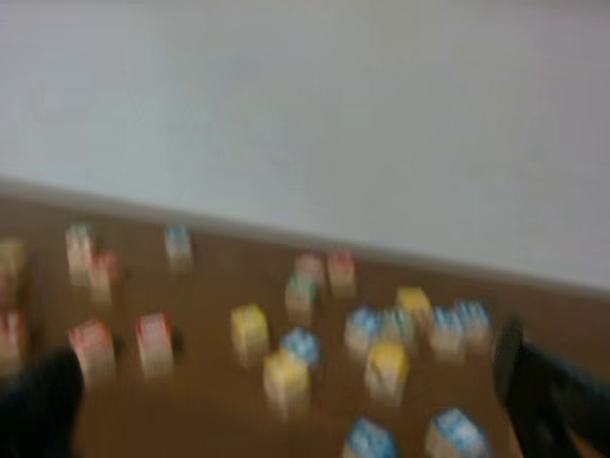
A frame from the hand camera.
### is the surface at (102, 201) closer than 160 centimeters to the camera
Yes.

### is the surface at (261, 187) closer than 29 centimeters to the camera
No.

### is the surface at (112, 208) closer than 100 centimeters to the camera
Yes.

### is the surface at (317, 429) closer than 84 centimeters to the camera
Yes.

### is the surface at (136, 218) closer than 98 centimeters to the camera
Yes.

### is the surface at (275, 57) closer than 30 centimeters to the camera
No.

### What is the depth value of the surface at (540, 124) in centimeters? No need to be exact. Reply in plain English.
It's 54 centimeters away.

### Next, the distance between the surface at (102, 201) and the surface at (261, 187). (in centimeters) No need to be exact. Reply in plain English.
About 31 centimeters, straight-line.

